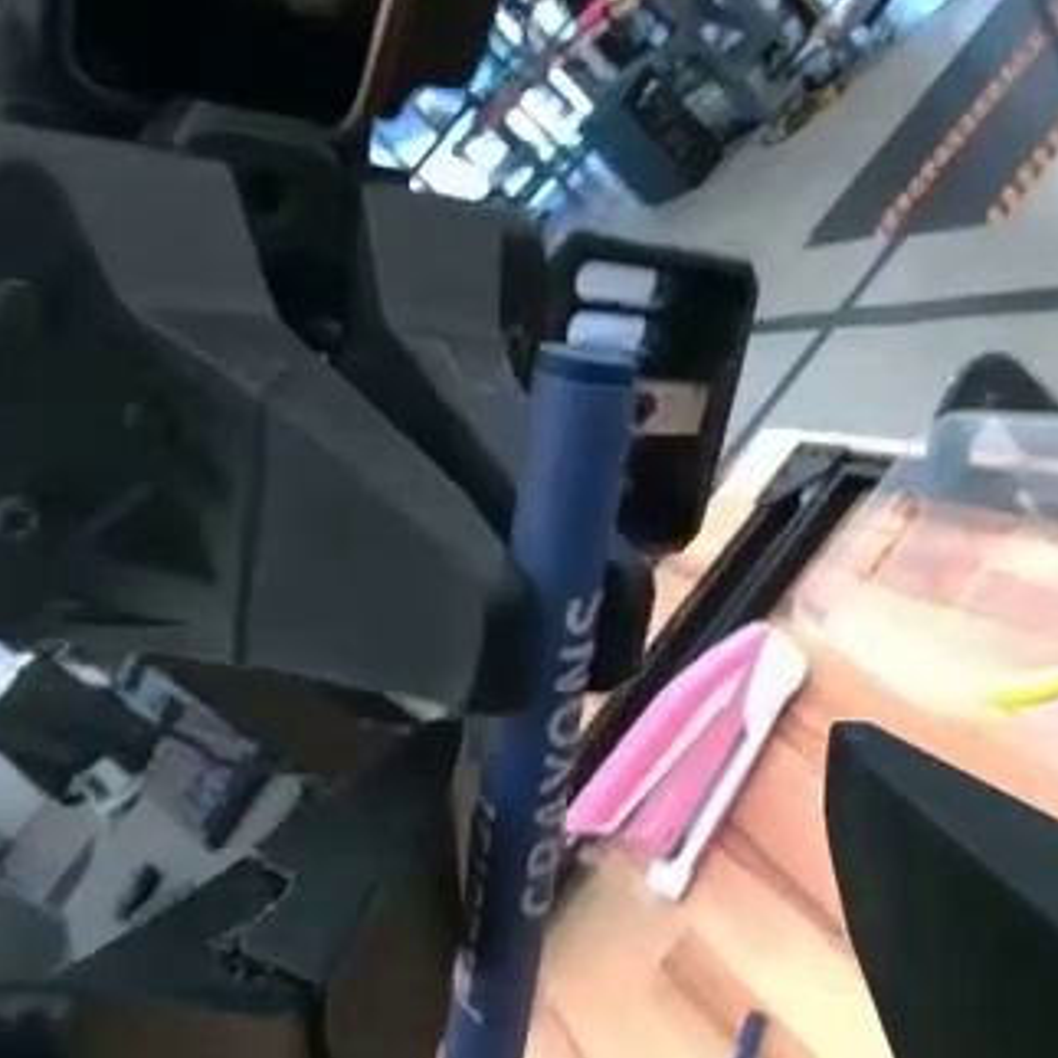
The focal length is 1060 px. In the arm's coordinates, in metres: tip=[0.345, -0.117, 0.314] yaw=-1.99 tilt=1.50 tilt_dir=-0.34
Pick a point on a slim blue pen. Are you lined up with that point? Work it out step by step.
Slim blue pen: at (555, 640)
Going straight down, the gripper lands at: (658, 761)
Offset right in the image ≈ 0.008 m, ignoring height (the point only appears left of the landing spot because of the viewpoint)
Offset up in the image ≈ -0.012 m, ignoring height (the point only appears above the landing spot because of the viewpoint)
Image right, in the arm's axes = (cos(yaw), sin(yaw)) = (cos(-1.99), sin(-1.99)) = (-0.407, -0.913)
Image up, in the arm's axes = (-sin(yaw), cos(yaw)) = (0.913, -0.407)
Move = offset right × image right + offset up × image up = 0.008 × (-0.407, -0.913) + (-0.012) × (0.913, -0.407) = (-0.014, -0.002) m
Goal = tip + move = (0.345, -0.117) + (-0.014, -0.002) = (0.331, -0.119) m
Distance to move = √((-0.014)² + (-0.002)²) = 0.014 m
Lined up (within 0.02 m)? 0.014 < 0.02, so yes
